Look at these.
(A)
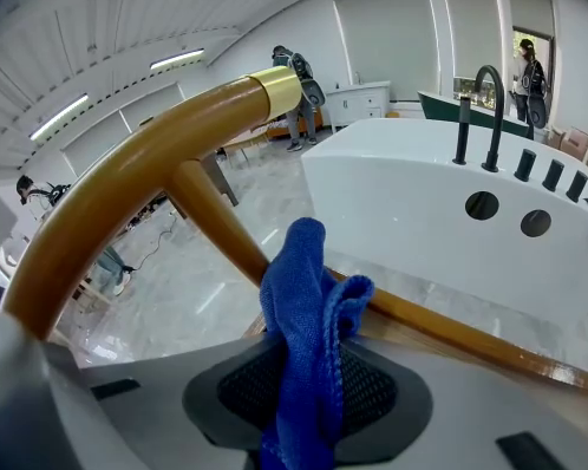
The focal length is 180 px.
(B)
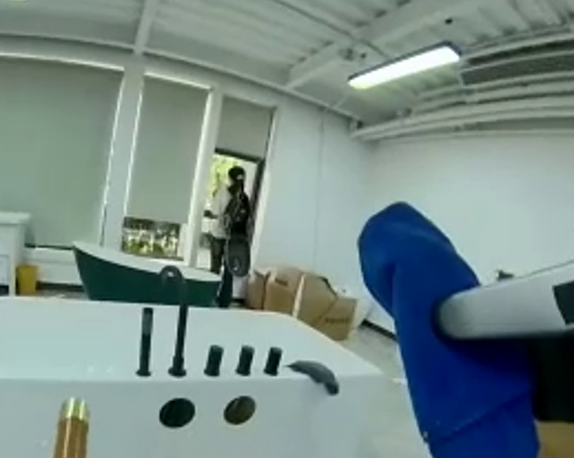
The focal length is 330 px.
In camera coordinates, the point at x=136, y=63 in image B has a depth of 332.6 centimeters.
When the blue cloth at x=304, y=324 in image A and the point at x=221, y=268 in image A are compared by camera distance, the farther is the point at x=221, y=268 in image A.
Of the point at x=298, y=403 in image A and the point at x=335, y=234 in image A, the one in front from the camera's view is the point at x=298, y=403 in image A.
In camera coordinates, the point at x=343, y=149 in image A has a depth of 66.0 centimeters.
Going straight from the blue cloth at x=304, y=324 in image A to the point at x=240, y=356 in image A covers 3.6 centimeters.
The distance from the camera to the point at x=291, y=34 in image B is 314.9 centimeters.
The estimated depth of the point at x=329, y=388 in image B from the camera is 103.5 centimeters.
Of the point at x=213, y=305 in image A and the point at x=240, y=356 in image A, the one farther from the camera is the point at x=213, y=305 in image A.
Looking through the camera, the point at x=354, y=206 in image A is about 72.7 centimeters away.
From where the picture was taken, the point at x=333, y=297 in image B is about 336.3 centimeters away.
